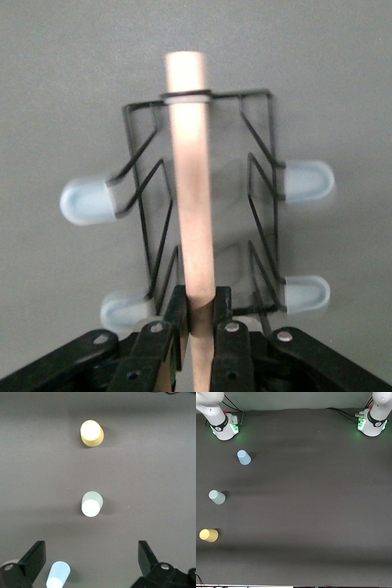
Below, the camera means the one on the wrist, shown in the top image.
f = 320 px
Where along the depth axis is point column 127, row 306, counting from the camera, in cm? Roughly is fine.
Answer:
20 centimetres.
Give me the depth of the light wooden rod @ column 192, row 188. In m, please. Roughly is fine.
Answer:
0.13 metres.
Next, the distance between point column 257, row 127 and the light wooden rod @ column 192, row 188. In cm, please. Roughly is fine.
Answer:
18 centimetres.
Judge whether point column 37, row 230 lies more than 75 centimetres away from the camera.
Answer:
No.
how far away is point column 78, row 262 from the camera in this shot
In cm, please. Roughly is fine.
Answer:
33 centimetres.
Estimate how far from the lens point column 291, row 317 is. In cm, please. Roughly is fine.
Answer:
34 centimetres.
